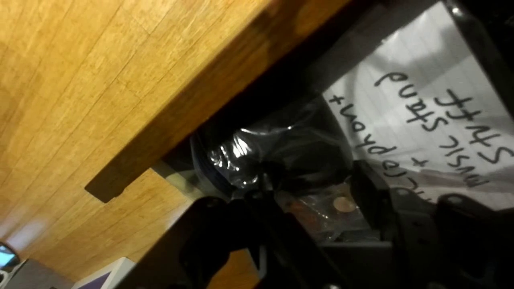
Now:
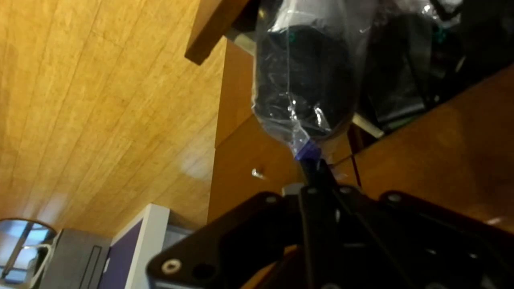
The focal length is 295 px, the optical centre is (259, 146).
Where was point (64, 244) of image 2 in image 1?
[21, 276]
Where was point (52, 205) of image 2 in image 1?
[25, 231]
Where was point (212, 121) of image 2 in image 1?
hidden
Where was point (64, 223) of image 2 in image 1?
[30, 253]
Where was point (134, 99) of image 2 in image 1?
hidden
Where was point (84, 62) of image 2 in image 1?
[101, 103]
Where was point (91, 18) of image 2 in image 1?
[120, 68]
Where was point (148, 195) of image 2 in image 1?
[125, 248]
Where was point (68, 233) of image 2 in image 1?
[31, 265]
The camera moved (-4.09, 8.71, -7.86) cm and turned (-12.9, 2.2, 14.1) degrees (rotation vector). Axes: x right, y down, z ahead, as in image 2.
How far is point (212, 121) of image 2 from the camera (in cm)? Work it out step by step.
Same point in image 1: hidden, so can't triangulate
Depth ≈ 168.6 cm
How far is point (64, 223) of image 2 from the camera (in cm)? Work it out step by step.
Same point in image 1: (30, 253)
Lens distortion: small
Without the rotation = (30, 253) rotated by (12.9, -2.2, -14.1) degrees = (53, 235)
Parallax in y = 235 − 223 = 12 px
Pixels from centre = 235 − 146 = 89 px
Depth = (focal length × move down − pixels from centre × move ahead) / parallax = (295 × 8.71 − 89 × (-7.86)) / 12 = (2569.45 − (-699.54)) / 12 = 3268.99 / 12 = 272.4 cm
